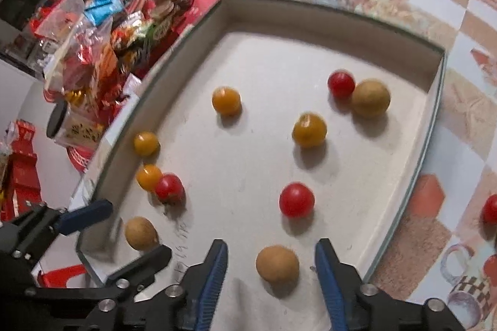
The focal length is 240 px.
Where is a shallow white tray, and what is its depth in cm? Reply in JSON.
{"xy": [275, 50], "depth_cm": 18.3}
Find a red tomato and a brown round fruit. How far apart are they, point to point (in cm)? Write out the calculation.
Red tomato: at (296, 202), depth ≈ 13.6 cm
Brown round fruit: at (140, 233), depth ≈ 15.7 cm
Difference across the image ≈ 11.6 cm
Depth difference = 15.7 - 13.6 = 2.1 cm
Distance = √(difference across the image² + depth difference²) = √(11.6² + 2.1²) = 11.8 cm
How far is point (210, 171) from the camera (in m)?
0.173
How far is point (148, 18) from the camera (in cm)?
51.0
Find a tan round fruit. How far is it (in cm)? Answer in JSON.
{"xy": [371, 98], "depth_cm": 13.3}
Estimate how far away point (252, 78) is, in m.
0.181
